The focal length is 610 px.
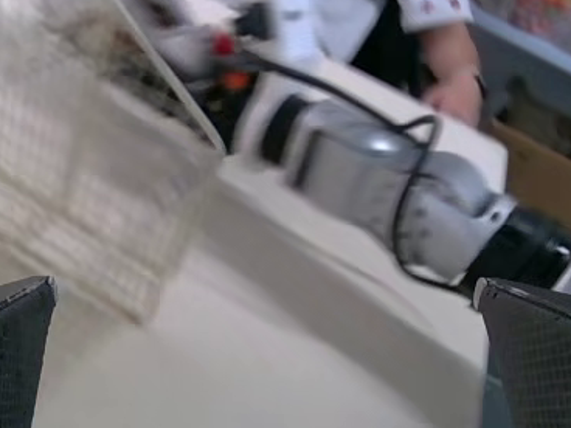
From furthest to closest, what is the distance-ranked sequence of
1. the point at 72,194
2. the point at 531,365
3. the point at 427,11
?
the point at 427,11 → the point at 72,194 → the point at 531,365

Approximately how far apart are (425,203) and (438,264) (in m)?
0.035

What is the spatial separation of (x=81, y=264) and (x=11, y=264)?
0.036 m

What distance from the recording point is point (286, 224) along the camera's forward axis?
0.433 m

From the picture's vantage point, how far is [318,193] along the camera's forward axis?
36.8 cm

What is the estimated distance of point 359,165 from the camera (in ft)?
1.143

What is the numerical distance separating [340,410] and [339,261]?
12.5cm

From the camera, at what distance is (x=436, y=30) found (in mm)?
992

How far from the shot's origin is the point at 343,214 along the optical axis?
1.198 ft

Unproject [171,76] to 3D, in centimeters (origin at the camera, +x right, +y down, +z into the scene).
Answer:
(-4.5, -5.4, 24.0)

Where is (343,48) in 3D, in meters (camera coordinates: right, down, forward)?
(0.090, -0.265, 1.010)

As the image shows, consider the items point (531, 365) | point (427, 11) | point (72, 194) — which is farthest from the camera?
point (427, 11)

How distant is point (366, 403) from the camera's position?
13.11 inches

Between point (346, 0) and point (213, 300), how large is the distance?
0.748 metres

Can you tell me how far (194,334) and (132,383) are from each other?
0.163 feet

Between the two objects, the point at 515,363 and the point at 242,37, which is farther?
the point at 242,37

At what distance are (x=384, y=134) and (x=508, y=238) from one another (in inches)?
3.41

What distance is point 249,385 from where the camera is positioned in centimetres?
30.8

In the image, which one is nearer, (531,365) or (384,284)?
(531,365)

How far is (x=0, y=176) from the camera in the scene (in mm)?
309

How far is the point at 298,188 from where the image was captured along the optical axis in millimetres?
375

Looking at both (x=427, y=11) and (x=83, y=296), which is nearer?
(x=83, y=296)

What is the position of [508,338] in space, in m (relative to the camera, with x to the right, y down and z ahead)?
(0.034, 0.019, 0.098)
